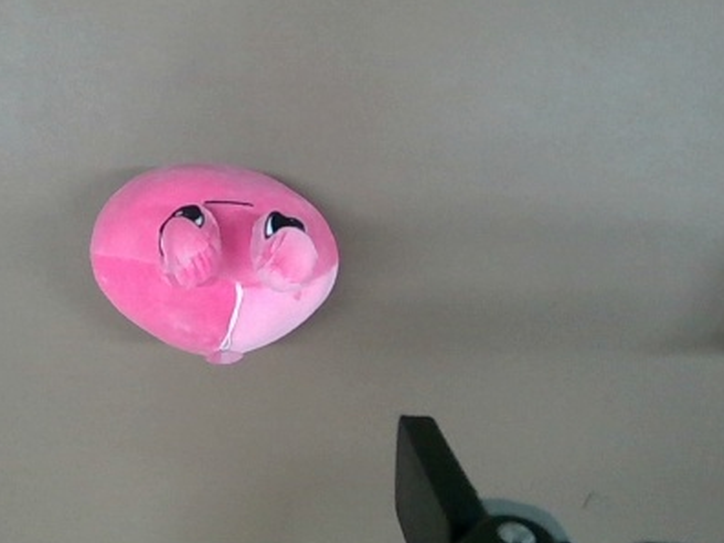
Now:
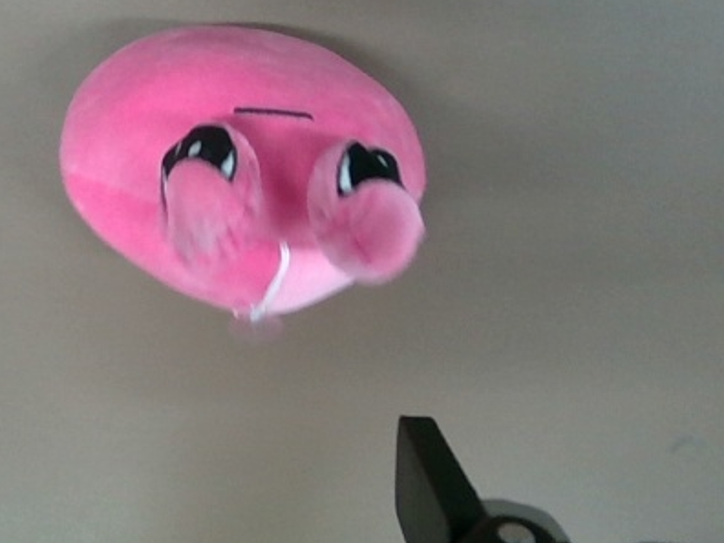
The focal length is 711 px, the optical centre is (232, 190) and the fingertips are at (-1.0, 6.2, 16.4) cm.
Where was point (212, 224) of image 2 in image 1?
[189, 250]
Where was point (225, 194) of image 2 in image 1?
[197, 233]
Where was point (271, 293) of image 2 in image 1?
[232, 323]
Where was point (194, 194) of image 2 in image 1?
[179, 234]
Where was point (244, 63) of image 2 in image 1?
[210, 176]
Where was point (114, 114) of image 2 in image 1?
[129, 210]
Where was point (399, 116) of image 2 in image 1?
[314, 214]
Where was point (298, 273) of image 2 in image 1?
[249, 305]
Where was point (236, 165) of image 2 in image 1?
[204, 222]
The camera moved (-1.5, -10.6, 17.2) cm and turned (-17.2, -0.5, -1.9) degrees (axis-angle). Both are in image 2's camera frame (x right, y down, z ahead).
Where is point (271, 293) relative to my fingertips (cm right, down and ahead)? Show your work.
In image 1: (232, 323)
Lens distortion: small
Without the rotation = (232, 323) rotated by (17.2, 0.5, 1.9) degrees = (237, 108)
Shift in y = 108 − 293 = -185 px
Pixels from centre = 108 − 190 = -82 px
Depth = (focal length × move down − pixels from centre × move ahead) ÷ shift = (711 × (-10.6) − (-82) × 17.2) ÷ (-185) = (-7536.6 − (-1410.4)) ÷ (-185) = -6126.2 ÷ (-185) = 33.1 cm
Right of the camera = (x − centre x) × depth ÷ focal length = (271 − 232) × 33.1 ÷ 711 = 1.8 cm
Down from the camera = (y − centre y) × depth ÷ focal length = (293 − 190) × 33.1 ÷ 711 = 4.8 cm
Offset = (right, down, depth) − fingertips = (1.8, 4.8, 33.1) − (-1.0, 6.2, 16.4) = (2.8, -1.4, 16.7) cm
Is that point where the fingertips would close? no
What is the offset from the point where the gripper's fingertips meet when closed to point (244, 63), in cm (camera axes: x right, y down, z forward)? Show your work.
In image 1: (210, 176)
Lens distortion: small
Without the rotation = (210, 176) rotated by (17.2, 0.5, 1.9) degrees = (219, -46)
Shift in y = -46 − 63 = -109 px
Pixels from centre = -46 − 190 = -236 px
Depth = (focal length × move down − pixels from centre × move ahead) ÷ shift = (711 × (-10.6) − (-236) × 17.2) ÷ (-109) = (-7536.6 − (-4059.2)) ÷ (-109) = -3477.4 ÷ (-109) = 31.9 cm
Right of the camera = (x − centre x) × depth ÷ focal length = (244 − 232) × 31.9 ÷ 711 = 0.5 cm
Down from the camera = (y − centre y) × depth ÷ focal length = (63 − 190) × 31.9 ÷ 711 = -5.7 cm
Offset = (right, down, depth) − fingertips = (0.5, -5.7, 31.9) − (-1.0, 6.2, 16.4) = (1.5, -11.9, 15.5) cm
Is that point where the fingertips would close? no
